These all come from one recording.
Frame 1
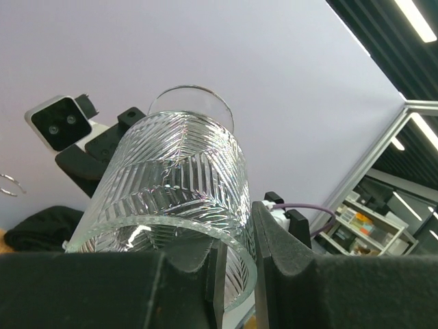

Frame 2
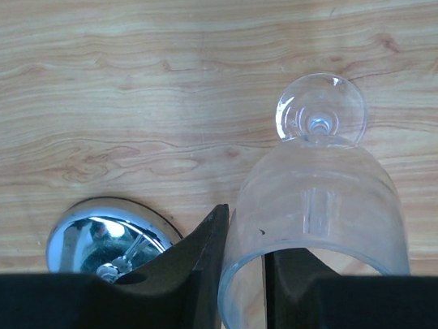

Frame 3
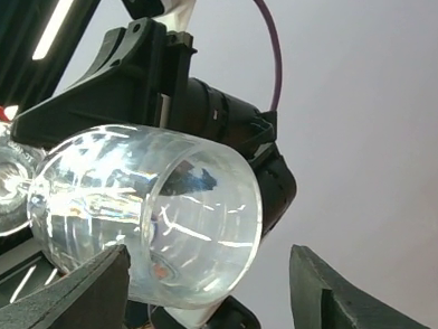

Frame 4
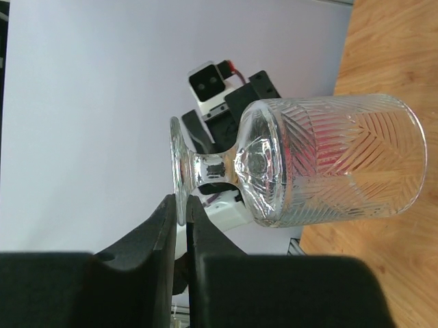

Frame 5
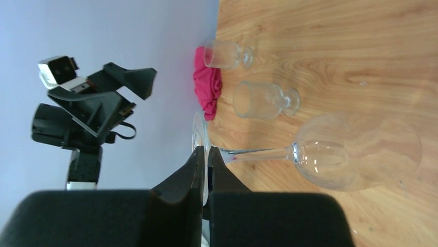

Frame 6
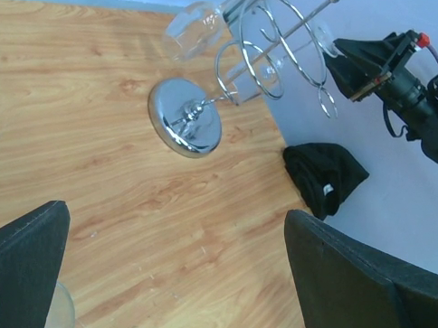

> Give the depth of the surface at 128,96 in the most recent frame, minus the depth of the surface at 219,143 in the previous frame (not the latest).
-176 mm
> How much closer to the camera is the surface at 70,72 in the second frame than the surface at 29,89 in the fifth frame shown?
380 mm
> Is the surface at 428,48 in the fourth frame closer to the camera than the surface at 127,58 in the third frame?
no
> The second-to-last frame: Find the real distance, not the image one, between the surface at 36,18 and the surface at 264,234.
868 mm
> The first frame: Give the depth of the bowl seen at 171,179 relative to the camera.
106 mm
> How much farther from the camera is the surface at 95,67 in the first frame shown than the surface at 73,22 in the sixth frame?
129 mm
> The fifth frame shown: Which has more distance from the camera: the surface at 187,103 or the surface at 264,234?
the surface at 187,103
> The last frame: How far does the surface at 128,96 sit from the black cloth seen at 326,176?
434 mm
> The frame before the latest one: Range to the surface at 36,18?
639 mm
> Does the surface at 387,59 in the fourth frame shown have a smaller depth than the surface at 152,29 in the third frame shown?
no
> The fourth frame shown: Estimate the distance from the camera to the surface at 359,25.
764 mm
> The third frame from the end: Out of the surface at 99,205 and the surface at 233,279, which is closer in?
the surface at 233,279
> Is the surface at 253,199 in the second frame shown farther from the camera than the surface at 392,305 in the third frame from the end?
no
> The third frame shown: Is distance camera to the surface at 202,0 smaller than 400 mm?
no
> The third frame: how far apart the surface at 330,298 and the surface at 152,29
278 mm
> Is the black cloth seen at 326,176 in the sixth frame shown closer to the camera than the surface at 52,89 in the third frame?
yes
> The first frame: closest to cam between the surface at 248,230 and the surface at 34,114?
the surface at 248,230
